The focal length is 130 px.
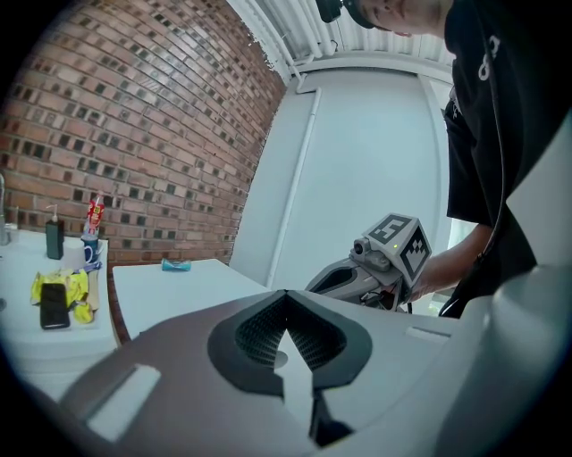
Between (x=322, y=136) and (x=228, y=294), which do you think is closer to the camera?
(x=228, y=294)

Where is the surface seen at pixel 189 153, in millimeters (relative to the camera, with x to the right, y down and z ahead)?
(-517, -387, 574)

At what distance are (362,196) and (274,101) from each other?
1.151 m

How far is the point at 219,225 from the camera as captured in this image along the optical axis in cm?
89.5

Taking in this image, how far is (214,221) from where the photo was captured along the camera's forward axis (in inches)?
33.44

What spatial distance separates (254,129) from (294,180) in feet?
1.774

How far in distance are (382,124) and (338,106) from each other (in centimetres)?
37.6

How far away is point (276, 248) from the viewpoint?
34.99 inches

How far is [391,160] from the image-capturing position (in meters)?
0.667

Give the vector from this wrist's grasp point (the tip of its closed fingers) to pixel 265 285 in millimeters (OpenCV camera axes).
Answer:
(-151, 357, 781)

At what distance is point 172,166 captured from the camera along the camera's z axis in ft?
1.704

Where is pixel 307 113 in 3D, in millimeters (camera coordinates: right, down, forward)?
(177, -934, 916)

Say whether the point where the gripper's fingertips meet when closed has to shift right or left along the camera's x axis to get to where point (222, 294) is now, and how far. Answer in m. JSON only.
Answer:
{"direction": "left", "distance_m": 0.275}

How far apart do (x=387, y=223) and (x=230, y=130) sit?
98.9 centimetres

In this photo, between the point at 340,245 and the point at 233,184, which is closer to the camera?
the point at 340,245

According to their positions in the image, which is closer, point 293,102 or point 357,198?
point 357,198

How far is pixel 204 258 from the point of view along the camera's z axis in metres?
0.839

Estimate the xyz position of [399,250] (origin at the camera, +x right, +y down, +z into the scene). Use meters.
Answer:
(0.126, 0.027, 0.124)

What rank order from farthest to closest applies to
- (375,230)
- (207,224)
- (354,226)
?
(207,224) → (354,226) → (375,230)

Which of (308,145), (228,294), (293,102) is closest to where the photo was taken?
(228,294)

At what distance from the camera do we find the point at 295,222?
0.881 m

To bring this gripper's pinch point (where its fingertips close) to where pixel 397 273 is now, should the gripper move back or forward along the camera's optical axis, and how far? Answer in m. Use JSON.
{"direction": "forward", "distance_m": 0.021}

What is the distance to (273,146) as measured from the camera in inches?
39.95

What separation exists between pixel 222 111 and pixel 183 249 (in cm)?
88.0

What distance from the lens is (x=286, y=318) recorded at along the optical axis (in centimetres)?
9.6

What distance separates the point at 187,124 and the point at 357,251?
89.5cm

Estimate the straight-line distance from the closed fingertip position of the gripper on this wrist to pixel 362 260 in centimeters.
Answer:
12.8
